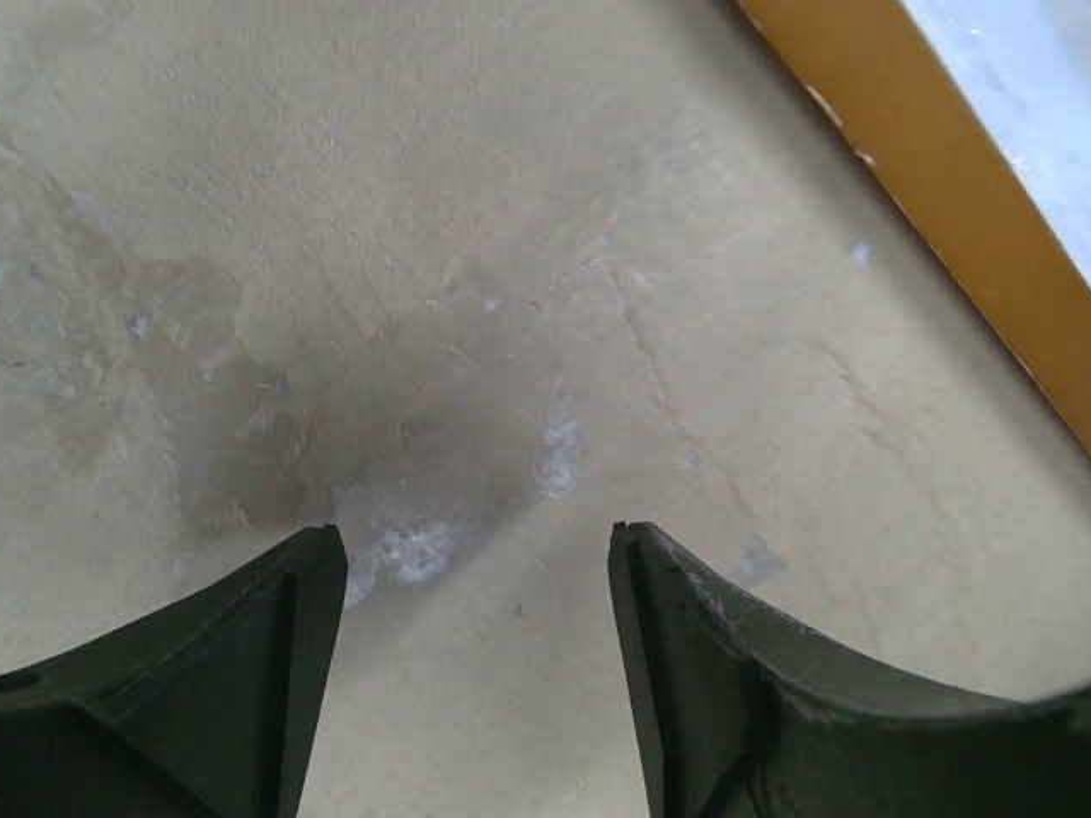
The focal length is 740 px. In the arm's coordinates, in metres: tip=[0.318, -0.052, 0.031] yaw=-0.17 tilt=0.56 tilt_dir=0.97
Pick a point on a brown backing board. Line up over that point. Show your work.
Brown backing board: pixel (851, 46)
Where the gripper would land: (463, 502)
Offset right in the picture ≈ 0.075 m
Offset up in the picture ≈ 0.095 m
Picture right, in the arm's axes = (cos(yaw), sin(yaw)) = (cos(-0.17), sin(-0.17)) = (0.986, -0.169)
Picture up, in the arm's axes = (-sin(yaw), cos(yaw)) = (0.169, 0.986)
Move = offset right · picture right + offset up · picture up = 0.075 · (0.986, -0.169) + 0.095 · (0.169, 0.986) = (0.090, 0.081) m
New position = tip + move = (0.318, -0.052) + (0.090, 0.081) = (0.408, 0.029) m
Distance to move = √(0.090² + 0.081²) = 0.121 m
Lined up before the move (within 0.02 m)? 0.121 ≥ 0.02, so no
